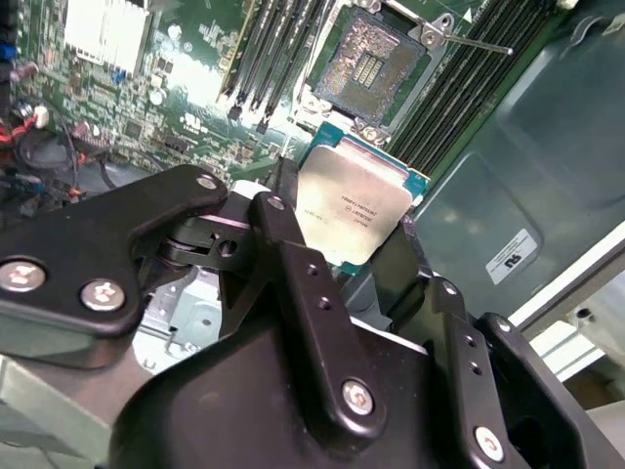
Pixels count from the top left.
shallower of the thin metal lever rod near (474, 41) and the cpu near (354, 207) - The cpu.
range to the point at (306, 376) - 6.4 cm.
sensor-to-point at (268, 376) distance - 6.5 cm.
